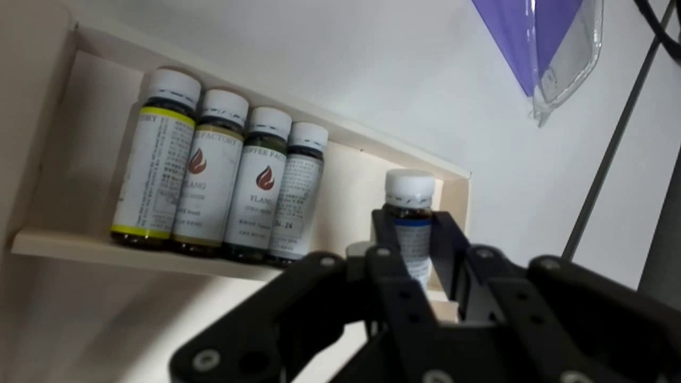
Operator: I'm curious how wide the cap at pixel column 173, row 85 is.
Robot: roughly 14 mm
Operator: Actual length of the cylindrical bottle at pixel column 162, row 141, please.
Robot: 81 mm.
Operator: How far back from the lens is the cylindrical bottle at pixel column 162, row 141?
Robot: The cylindrical bottle at pixel column 162, row 141 sits about 172 mm away.
